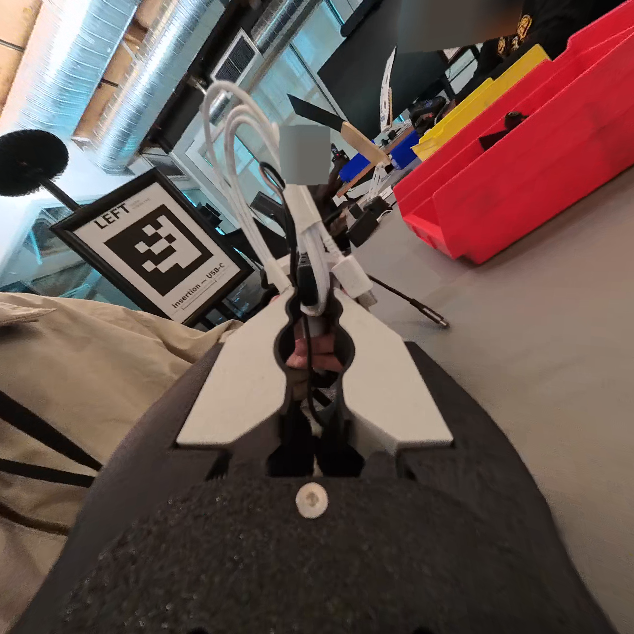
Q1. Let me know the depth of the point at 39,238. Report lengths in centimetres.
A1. It's about 299.7cm away.

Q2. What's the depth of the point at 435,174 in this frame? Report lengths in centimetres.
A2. I'd say 42.6cm.

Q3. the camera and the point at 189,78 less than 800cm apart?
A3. yes

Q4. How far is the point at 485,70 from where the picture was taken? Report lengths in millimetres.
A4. About 1095mm from the camera.

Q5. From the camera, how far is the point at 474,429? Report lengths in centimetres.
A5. Looks like 6.6cm.

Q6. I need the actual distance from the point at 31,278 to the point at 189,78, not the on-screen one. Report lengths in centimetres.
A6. Somewhere around 336.6cm.

